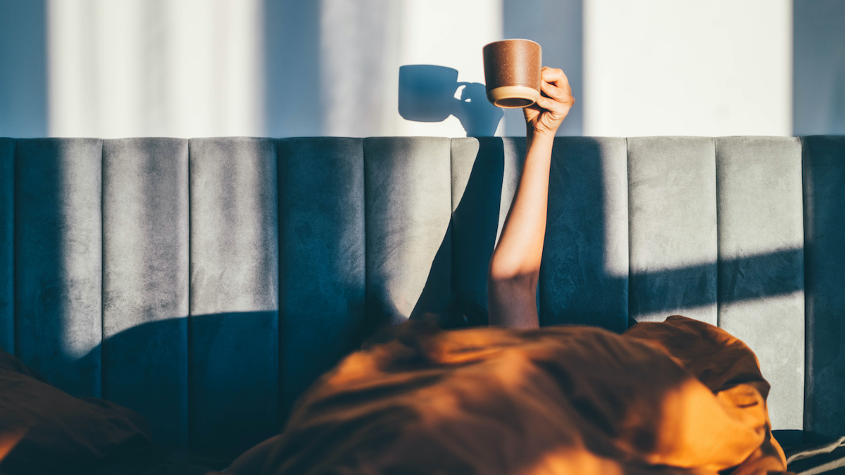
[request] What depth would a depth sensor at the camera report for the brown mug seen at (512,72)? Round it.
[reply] 68 centimeters
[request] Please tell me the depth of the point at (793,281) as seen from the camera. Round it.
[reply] 82 centimeters
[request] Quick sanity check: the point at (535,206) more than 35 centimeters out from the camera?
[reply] Yes
